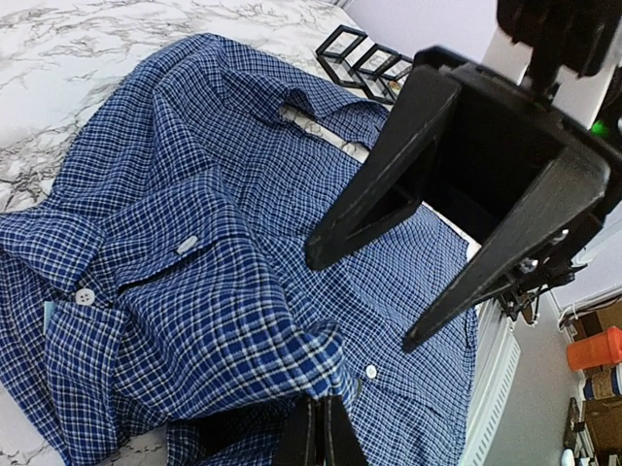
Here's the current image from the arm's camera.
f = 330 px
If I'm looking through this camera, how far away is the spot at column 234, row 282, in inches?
The camera is 5.5 in from the spot at column 234, row 282.
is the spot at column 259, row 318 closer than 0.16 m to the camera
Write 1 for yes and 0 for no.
1
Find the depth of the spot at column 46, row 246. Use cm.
Approximately 15.4 cm.
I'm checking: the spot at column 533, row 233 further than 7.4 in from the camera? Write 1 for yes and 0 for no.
0
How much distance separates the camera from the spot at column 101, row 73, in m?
The depth is 0.253 m.
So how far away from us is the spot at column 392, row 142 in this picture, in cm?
About 9.8 cm.
